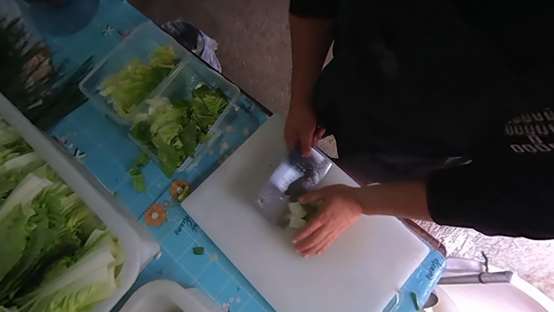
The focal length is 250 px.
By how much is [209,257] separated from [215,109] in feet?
1.162

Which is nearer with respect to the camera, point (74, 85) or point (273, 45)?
point (74, 85)

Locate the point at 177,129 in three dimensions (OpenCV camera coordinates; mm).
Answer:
(-222, -59, 565)

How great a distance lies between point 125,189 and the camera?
0.625 m

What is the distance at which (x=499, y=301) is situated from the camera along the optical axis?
1.109 metres

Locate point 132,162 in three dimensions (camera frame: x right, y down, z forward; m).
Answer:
(-0.365, 0.016, 0.641)

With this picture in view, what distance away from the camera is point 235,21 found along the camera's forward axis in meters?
1.658

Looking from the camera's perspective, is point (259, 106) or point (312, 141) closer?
point (312, 141)

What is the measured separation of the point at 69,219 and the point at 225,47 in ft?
4.615

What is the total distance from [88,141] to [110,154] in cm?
7.5

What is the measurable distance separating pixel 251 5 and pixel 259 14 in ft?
0.250

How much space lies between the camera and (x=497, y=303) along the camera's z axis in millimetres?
1111

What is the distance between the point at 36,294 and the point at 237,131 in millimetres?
462

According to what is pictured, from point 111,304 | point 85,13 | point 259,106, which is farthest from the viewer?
point 85,13

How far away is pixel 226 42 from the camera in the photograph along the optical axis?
5.325ft

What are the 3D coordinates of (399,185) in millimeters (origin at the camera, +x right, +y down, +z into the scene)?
(234, 56, 484)

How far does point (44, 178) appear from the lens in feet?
1.464

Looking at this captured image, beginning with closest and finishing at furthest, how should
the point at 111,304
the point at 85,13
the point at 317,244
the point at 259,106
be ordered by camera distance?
the point at 111,304, the point at 317,244, the point at 259,106, the point at 85,13

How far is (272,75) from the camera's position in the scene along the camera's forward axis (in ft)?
5.197

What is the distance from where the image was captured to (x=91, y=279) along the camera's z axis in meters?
0.387

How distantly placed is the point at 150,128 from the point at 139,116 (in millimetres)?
39

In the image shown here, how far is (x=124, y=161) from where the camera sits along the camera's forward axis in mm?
646

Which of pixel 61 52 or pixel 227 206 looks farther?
pixel 61 52
